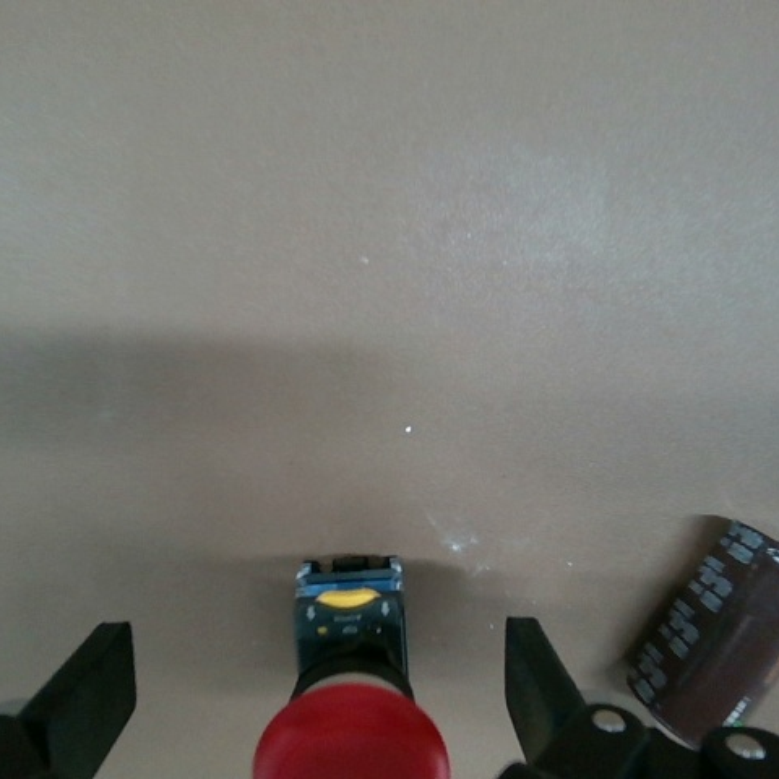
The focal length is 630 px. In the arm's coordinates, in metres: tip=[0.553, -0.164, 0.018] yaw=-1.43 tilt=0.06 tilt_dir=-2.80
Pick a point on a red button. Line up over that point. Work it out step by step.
Red button: pixel (352, 739)
Spot straight below the gripper: (322, 634)
Error right in the image: about 0.008 m
Error up in the image: about 0.008 m (measured parallel to the ground, though from here the point appears below the landing spot)
Image right, in the arm's axes = (cos(yaw), sin(yaw)) = (cos(-1.43), sin(-1.43)) = (0.140, -0.990)
Image up, in the arm's axes = (-sin(yaw), cos(yaw)) = (0.990, 0.140)
Move = error right * image right + error up * image up = 0.008 * (0.140, -0.990) + 0.008 * (0.990, 0.140) = (0.009, -0.007) m
Goal = tip + move = (0.553, -0.164) + (0.009, -0.007) = (0.562, -0.171) m
Distance to move = sqrt(0.009^2 + (-0.007)^2) = 0.011 m
Already lined up (within 0.02 m)? 0.011 < 0.02, so yes
